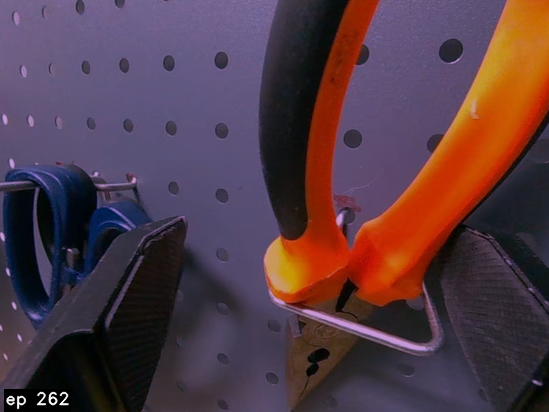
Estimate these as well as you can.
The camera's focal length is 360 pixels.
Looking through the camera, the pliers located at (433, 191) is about 8.0 cm away.
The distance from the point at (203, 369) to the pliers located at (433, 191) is 13.1 cm.
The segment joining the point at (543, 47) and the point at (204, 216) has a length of 11.0 cm.
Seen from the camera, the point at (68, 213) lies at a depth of 13.7 cm.
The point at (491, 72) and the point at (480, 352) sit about 5.8 cm from each other.
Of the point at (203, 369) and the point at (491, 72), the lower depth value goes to the point at (491, 72).
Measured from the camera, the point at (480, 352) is 7.6 cm away.
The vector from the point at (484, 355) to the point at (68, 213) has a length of 14.2 cm.
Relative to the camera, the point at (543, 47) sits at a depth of 6.3 cm.
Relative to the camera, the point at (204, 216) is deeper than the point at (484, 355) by 6.3 cm.
